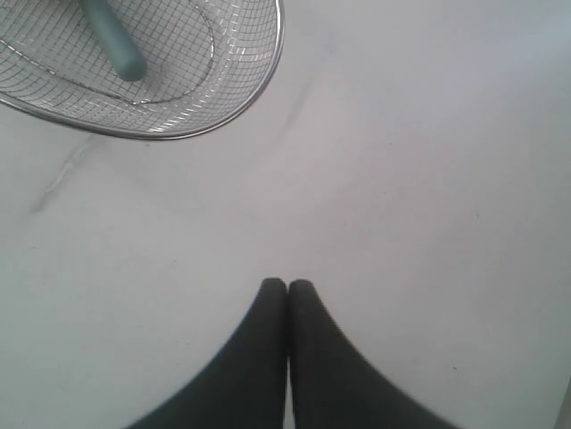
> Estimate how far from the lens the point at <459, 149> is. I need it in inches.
about 17.4 inches
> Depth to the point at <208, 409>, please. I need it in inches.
about 2.5 inches
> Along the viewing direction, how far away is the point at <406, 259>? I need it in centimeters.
about 41.3 centimeters
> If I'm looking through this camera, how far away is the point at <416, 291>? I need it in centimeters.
about 41.1 centimeters
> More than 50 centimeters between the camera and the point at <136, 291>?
no
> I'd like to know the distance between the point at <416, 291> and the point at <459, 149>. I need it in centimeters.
about 14.8 centimeters
